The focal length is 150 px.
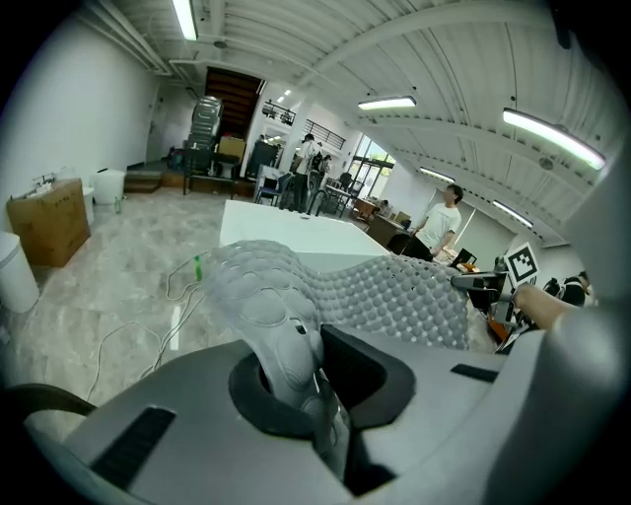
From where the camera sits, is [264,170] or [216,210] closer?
[216,210]

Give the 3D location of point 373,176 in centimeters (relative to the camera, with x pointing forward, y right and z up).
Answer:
(552.5, 236.1, 310.4)

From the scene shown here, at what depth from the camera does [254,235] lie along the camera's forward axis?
0.798 metres

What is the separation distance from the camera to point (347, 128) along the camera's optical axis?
489.0cm

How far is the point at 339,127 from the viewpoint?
4.794 m

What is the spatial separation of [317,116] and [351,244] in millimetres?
5804

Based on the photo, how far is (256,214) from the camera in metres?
1.068

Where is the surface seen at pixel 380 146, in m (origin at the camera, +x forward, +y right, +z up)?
(3.919, 2.032, 3.322)

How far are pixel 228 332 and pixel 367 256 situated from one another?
1.138m

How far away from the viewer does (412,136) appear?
2.728 metres

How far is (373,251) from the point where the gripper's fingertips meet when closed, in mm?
1281

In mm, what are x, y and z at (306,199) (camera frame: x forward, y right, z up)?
(3068, -207, 1101)

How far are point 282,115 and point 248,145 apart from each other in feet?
6.780

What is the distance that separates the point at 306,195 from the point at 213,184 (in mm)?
2005

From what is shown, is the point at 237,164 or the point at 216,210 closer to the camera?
the point at 216,210

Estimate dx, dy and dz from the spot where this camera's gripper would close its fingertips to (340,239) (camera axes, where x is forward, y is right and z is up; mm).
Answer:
(1133, 202, 156)

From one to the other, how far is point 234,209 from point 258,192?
2.044m

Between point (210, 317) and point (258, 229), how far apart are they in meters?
0.674

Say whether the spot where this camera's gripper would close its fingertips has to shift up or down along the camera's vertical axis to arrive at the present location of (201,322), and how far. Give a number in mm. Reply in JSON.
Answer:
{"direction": "down", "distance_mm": 402}

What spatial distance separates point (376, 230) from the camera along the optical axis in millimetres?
2401

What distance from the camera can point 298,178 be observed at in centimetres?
287.3

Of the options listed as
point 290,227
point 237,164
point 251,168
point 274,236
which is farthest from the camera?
point 251,168

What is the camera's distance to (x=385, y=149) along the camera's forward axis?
13.179 ft

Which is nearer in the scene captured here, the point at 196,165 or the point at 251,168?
the point at 196,165

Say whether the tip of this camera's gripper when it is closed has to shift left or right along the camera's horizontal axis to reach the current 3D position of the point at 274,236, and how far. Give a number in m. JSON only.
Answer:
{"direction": "left", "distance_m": 0.256}

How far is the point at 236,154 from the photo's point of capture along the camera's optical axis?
2.553 metres

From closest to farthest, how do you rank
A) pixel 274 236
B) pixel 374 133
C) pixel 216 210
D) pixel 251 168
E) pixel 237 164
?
1. pixel 274 236
2. pixel 216 210
3. pixel 237 164
4. pixel 251 168
5. pixel 374 133
